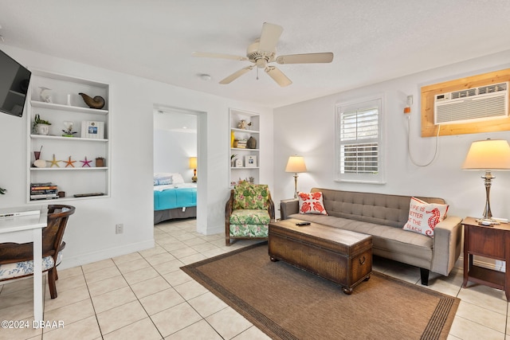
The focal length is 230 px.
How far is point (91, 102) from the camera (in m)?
2.982
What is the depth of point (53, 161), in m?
2.848
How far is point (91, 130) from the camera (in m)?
3.012
